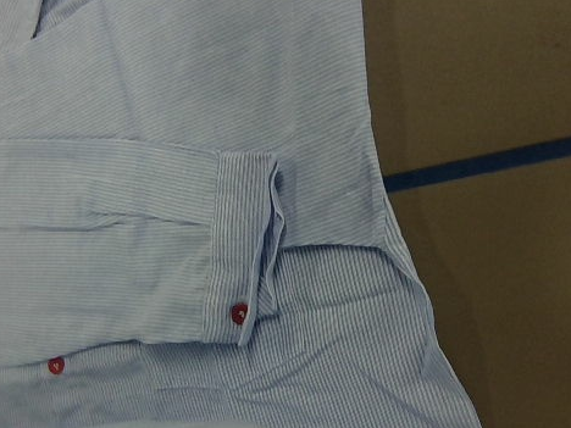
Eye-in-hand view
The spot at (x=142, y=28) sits 36.8 cm from the camera.
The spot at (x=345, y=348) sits 33.0 cm from the camera.
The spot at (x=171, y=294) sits 36.6 cm from the camera.
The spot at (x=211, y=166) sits 35.3 cm from the camera.
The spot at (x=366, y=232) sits 32.1 cm from the camera.
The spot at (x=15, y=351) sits 40.9 cm from the camera.
